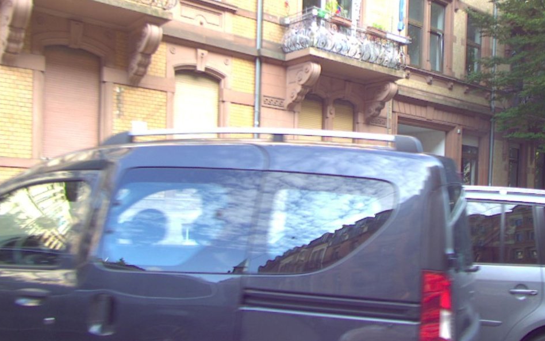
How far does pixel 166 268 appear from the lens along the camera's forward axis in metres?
2.78

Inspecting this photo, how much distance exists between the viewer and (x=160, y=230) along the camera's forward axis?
3028 mm

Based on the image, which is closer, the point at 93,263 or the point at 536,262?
the point at 93,263

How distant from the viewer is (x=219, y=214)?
9.05 feet

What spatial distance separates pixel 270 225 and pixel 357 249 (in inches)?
17.2

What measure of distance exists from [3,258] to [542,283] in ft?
12.0

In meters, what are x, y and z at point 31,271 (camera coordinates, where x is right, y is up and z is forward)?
(-1.26, -0.51, 3.05)

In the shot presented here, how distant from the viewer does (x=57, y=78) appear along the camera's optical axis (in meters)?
11.4

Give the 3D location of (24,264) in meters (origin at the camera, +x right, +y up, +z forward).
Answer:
(-1.33, -0.50, 3.14)

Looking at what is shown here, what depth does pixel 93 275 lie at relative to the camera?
289 cm

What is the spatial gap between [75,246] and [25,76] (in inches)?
346

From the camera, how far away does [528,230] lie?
421 centimetres

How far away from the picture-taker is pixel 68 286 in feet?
9.55

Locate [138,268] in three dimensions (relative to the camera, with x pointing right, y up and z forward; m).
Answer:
(-0.64, -0.46, 2.77)

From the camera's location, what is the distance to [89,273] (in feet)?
9.62

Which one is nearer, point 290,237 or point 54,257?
point 54,257

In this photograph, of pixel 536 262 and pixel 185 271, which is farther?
pixel 536 262

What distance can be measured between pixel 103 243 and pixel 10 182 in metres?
0.78

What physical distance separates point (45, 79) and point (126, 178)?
912 centimetres

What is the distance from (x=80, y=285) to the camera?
293 cm

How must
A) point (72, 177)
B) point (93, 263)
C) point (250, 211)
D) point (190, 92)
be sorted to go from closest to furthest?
point (250, 211) < point (93, 263) < point (72, 177) < point (190, 92)

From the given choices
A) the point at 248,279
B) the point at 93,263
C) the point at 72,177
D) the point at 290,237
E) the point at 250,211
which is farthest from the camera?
the point at 248,279

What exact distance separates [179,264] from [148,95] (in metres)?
10.0
